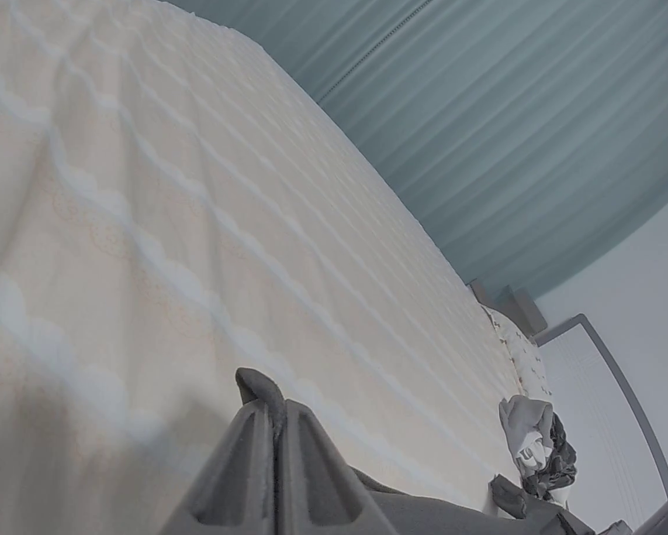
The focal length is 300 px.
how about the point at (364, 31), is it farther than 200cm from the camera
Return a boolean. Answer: False
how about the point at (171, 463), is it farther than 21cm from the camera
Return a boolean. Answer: False
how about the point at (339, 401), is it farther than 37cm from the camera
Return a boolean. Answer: False
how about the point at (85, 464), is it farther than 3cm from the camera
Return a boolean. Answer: True
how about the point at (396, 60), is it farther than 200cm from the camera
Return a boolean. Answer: False
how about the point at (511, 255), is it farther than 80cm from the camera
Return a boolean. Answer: True
